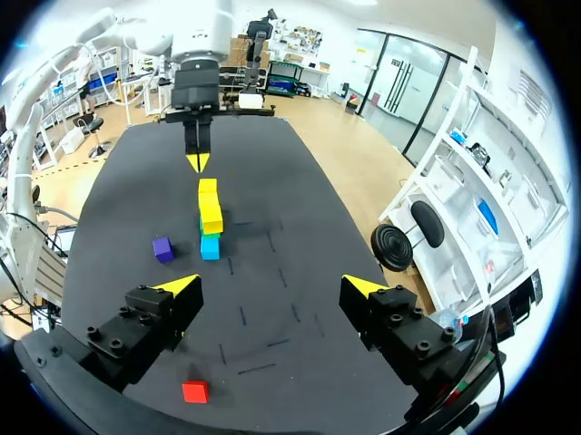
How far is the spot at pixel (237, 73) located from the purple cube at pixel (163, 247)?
The distance from the spot at pixel (237, 73) to the purple cube at pixel (163, 247) is 3.61 m.
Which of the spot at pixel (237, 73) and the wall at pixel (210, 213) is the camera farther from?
Checking the spot at pixel (237, 73) against the wall at pixel (210, 213), the farther from the camera turns out to be the spot at pixel (237, 73).
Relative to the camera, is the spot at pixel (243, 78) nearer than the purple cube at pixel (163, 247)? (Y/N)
N
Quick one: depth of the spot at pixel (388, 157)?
The distance between the lens and the spot at pixel (388, 157) is 2.57 m.
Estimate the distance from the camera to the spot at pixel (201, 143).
The spot at pixel (201, 143) has a depth from the camera of 0.29 m.
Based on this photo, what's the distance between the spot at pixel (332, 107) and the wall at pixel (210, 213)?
A string stretched from the spot at pixel (332, 107) to the wall at pixel (210, 213) would measure 4.22 m.
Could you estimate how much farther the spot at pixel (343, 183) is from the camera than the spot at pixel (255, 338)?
The front-to-back separation from the spot at pixel (255, 338) back to the spot at pixel (343, 183) is 1.59 m.
